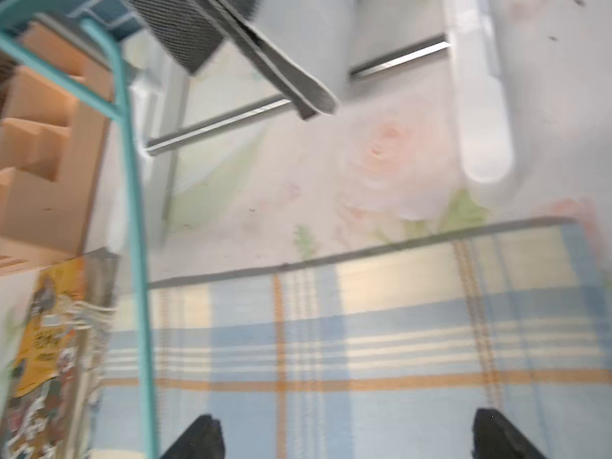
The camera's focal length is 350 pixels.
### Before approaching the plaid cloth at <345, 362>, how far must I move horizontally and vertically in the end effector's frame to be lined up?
4 mm right, then 115 mm down

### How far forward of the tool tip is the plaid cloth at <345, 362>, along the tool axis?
Roughly 132 mm

